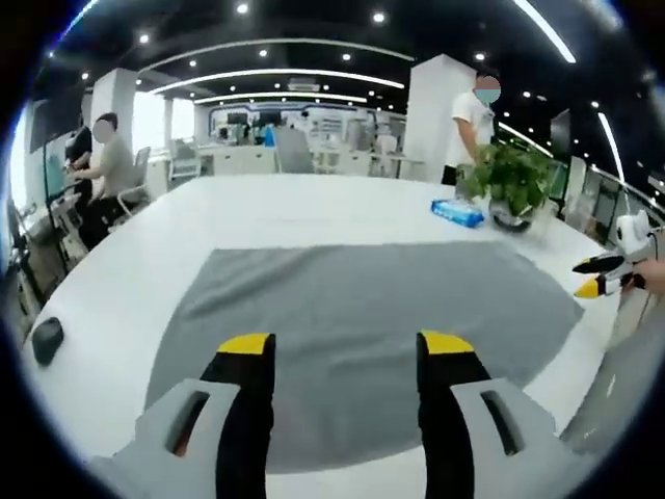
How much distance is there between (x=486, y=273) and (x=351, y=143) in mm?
3557

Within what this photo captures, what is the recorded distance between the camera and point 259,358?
8.2cm

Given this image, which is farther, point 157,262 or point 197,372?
point 157,262

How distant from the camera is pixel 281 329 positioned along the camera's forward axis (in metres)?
0.23

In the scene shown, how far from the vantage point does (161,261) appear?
0.30 metres

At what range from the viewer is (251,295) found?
10.67 inches

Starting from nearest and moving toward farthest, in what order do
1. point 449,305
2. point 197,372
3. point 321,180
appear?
point 197,372 < point 449,305 < point 321,180

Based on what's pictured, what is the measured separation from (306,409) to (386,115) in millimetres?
6060

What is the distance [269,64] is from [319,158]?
319.4cm

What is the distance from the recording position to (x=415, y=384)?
17.3 centimetres

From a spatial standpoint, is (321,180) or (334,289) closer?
(334,289)

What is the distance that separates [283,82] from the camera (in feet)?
15.02

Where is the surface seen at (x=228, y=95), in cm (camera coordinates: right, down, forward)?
(-320.4, -416.2, 463.3)

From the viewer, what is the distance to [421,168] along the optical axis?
324.0cm

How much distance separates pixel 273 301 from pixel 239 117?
648.1cm

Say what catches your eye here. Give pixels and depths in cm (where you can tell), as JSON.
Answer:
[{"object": "blue packet", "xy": [457, 211], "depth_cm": 61.1}, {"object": "white bench", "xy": [114, 290]}, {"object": "potted plant", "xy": [510, 182], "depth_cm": 52.3}, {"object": "grey towel", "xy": [364, 312], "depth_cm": 26.6}]

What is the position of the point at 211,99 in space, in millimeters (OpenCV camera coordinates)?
(-3657, -4023, 4461)

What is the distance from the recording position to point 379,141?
10.501ft
